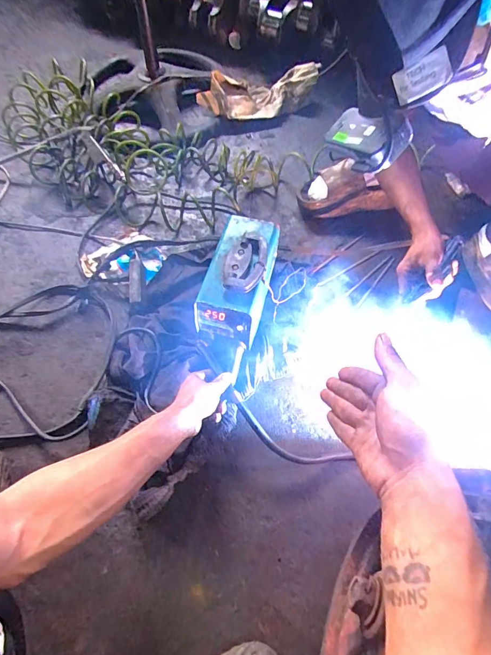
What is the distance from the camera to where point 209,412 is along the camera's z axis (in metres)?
0.55

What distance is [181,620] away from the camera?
1.768 feet

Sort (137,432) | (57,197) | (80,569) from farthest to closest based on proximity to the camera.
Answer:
(57,197)
(80,569)
(137,432)

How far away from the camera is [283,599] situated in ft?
1.76

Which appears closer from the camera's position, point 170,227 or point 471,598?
point 471,598

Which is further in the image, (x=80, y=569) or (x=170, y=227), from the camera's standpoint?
(x=170, y=227)

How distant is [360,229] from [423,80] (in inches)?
21.63

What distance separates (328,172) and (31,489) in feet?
2.85

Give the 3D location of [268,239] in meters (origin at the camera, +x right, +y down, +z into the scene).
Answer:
(0.041, -0.161, 0.669)

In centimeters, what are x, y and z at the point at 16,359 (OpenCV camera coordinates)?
(-45.0, 6.2, 72.0)

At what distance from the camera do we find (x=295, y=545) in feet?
1.86

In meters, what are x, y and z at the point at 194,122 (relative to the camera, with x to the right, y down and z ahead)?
(-0.144, -0.581, 1.027)

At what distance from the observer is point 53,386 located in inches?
27.38

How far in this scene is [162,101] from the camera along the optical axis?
0.93m

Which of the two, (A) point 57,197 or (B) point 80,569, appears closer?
(B) point 80,569

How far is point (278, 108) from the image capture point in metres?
1.05

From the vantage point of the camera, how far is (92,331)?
0.75 meters

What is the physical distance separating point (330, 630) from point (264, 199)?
2.838 ft

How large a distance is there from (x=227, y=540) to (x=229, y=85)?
1.12 meters

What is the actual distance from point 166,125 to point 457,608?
113.2 centimetres

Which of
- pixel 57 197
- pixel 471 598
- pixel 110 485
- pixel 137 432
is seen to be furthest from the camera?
pixel 57 197

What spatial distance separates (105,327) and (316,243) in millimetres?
512

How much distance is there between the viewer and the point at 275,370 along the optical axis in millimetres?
708
